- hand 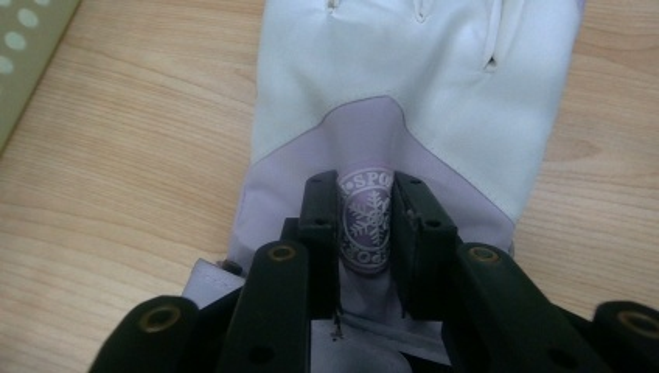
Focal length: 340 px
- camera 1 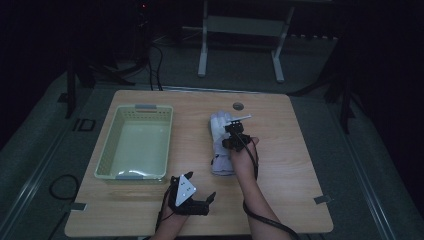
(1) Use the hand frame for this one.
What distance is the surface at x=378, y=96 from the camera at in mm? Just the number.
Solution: 113
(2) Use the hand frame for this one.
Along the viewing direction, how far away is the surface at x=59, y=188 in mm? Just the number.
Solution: 182
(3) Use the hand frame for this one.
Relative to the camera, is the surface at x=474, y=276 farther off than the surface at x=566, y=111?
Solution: No
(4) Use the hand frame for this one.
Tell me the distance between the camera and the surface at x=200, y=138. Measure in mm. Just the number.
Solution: 183
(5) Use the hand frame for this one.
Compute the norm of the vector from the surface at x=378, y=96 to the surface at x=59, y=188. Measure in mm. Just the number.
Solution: 180
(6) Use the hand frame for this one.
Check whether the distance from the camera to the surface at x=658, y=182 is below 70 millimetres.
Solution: No
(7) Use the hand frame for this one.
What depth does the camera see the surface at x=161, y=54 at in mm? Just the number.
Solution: 198
